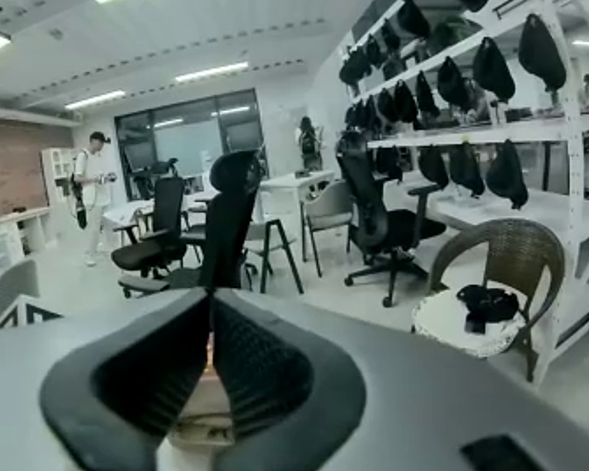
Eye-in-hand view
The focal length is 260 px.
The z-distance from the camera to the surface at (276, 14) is 2.68 m.
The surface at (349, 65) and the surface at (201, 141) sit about 2.73 m from each other.
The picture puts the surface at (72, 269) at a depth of 2.61 m.
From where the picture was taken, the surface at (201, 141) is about 3.88 m away.
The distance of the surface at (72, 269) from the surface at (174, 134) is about 2.56 m.
